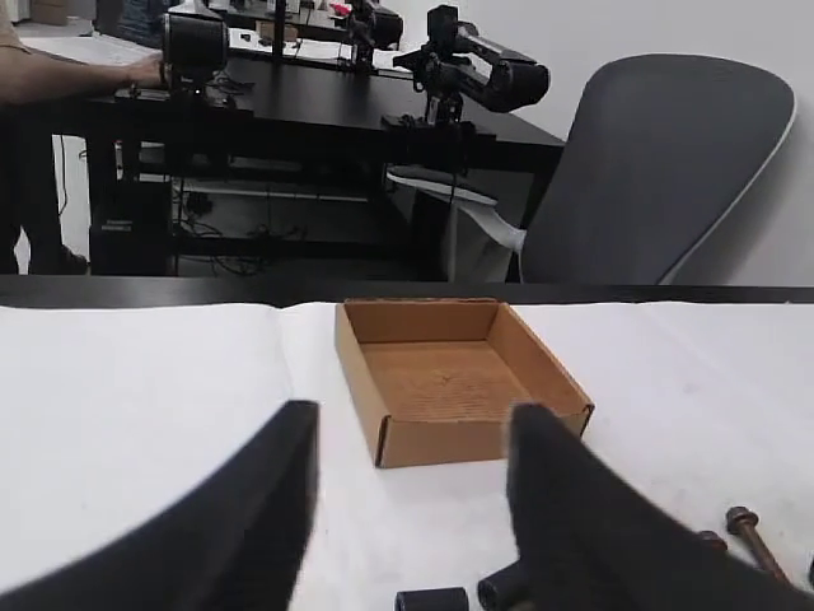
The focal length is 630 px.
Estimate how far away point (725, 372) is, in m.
0.599
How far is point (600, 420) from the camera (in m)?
0.107
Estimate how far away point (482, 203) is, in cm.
138.7
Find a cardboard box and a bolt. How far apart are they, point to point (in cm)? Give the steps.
Cardboard box: at (439, 369), depth: about 51.7 cm
Bolt: at (742, 521), depth: about 7.8 cm
Offset across the image: about 4.8 cm
Depth offset = 51.7 - 7.8 = 43.9 cm
Distance = sqrt(offset across the image^2 + depth offset^2) = sqrt(4.8^2 + 43.9^2) = 44.2 cm
